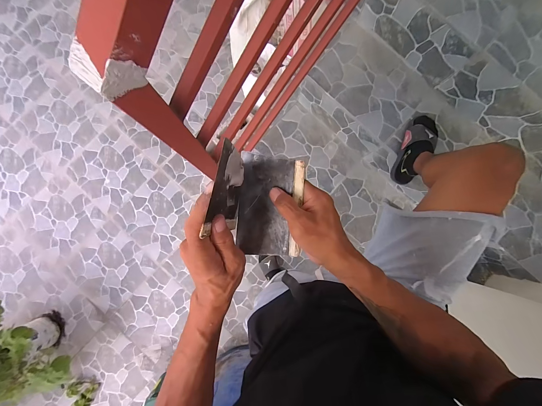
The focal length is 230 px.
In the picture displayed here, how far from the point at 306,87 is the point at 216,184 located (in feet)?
2.788

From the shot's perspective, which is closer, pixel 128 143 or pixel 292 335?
pixel 292 335

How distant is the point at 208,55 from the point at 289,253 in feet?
1.059

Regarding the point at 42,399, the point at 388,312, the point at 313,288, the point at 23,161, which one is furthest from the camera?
the point at 23,161

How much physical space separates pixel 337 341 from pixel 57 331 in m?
1.527

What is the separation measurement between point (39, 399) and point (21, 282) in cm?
57.9

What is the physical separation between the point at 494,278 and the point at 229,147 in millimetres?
1270

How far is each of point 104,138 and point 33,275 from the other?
82.7 cm

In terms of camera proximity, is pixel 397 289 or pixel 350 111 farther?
pixel 350 111

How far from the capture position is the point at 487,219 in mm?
359

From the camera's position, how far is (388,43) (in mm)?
825

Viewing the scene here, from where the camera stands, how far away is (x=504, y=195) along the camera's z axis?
0.362 metres

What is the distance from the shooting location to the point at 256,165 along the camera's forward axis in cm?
31.1

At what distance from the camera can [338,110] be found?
883 mm

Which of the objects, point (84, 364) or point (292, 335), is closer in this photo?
point (292, 335)

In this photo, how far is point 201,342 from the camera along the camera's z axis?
10.81 inches

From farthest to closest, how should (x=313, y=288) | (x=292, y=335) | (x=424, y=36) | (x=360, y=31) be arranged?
(x=360, y=31) → (x=424, y=36) → (x=313, y=288) → (x=292, y=335)

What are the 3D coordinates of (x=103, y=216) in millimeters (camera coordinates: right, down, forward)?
(-923, 77, 1280)

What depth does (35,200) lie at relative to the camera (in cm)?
127.9

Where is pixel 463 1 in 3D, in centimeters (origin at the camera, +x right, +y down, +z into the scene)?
(54.4, -57.2, 65.6)

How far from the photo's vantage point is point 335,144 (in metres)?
1.015

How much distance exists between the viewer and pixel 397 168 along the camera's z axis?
0.800m

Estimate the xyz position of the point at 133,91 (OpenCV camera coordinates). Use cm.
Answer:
(-16.6, -13.4, 27.8)
